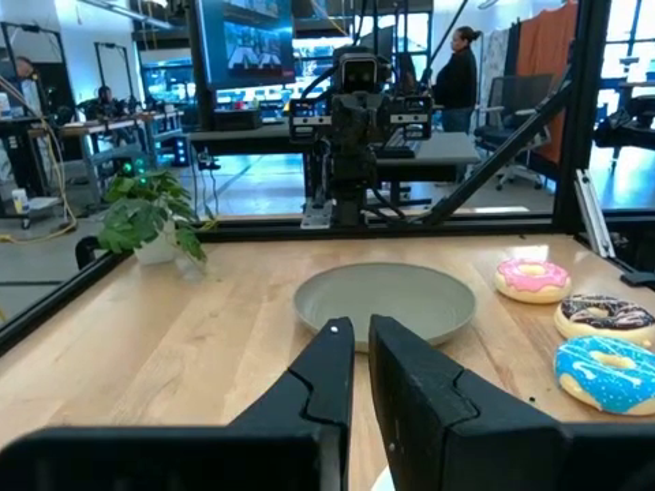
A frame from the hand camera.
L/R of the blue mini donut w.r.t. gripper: right
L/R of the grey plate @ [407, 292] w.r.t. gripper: right
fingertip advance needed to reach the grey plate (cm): 38.5
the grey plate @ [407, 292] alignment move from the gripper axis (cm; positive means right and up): 10.0, -17.4
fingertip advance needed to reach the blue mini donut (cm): 19.2
